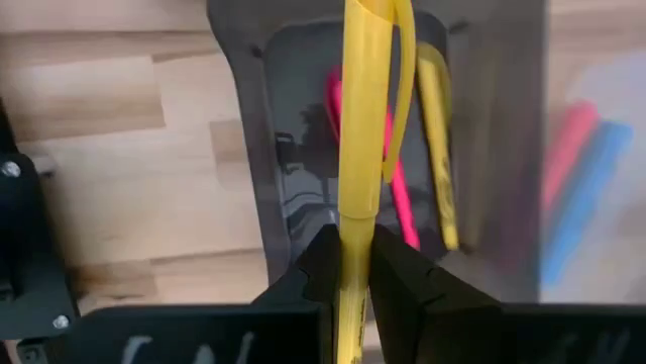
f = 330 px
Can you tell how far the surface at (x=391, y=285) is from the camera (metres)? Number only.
0.077
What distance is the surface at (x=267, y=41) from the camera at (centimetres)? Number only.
20.6
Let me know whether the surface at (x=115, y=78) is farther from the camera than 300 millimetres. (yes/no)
No.
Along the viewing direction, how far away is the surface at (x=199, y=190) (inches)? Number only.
9.0
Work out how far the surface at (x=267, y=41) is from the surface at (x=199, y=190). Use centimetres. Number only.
11.0
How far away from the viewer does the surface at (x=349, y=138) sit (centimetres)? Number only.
8.0
